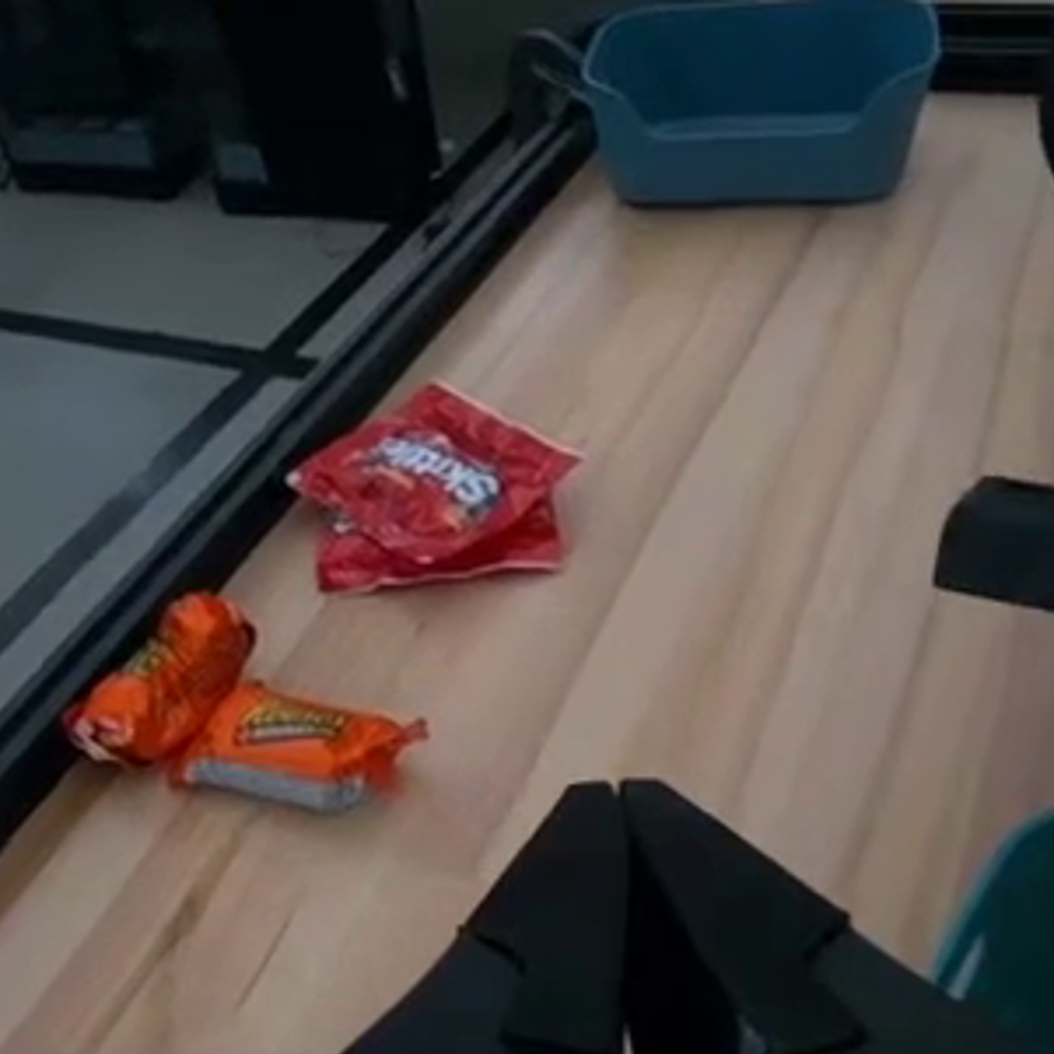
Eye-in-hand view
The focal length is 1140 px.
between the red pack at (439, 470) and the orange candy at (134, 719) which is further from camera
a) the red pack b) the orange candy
a)
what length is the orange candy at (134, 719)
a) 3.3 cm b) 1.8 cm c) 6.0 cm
c)
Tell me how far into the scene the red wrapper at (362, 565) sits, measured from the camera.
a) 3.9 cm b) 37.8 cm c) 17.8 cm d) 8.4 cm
b)
